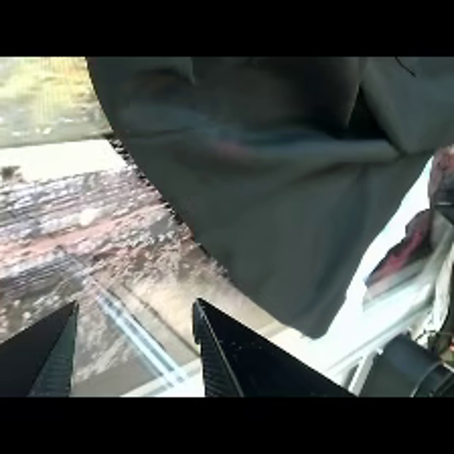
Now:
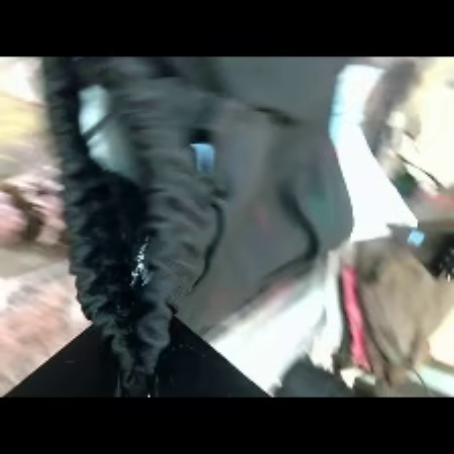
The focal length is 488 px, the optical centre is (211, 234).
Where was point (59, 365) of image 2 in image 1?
on the gripper
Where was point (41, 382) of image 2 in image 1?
on the gripper
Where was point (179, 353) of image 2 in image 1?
on the gripper
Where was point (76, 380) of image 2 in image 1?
on the gripper
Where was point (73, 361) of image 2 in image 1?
on the gripper
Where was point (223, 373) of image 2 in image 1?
on the gripper
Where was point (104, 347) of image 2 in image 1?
on the gripper
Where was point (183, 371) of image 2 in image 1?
on the gripper
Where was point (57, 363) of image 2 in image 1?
on the gripper
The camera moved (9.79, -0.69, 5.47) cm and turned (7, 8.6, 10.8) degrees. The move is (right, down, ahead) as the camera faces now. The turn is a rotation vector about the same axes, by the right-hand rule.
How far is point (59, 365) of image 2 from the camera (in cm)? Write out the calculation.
Match in image 1: it moves with the camera, so can't triangulate
Depth ≈ 11.1 cm
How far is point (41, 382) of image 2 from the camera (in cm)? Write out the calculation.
Match in image 1: it moves with the camera, so can't triangulate
Depth ≈ 10.3 cm
